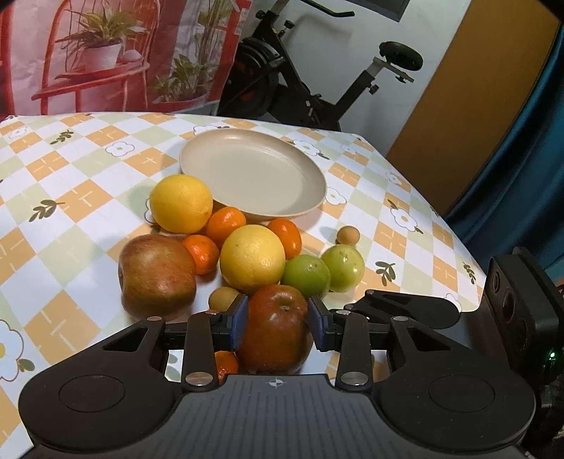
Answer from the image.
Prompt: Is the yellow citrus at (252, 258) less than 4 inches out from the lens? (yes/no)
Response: no

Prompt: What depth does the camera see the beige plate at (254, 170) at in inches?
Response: 14.1 inches

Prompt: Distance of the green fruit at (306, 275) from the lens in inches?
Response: 8.5 inches

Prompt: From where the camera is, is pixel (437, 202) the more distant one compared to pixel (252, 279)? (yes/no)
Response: yes

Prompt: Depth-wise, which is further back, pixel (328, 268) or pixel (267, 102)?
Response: pixel (267, 102)

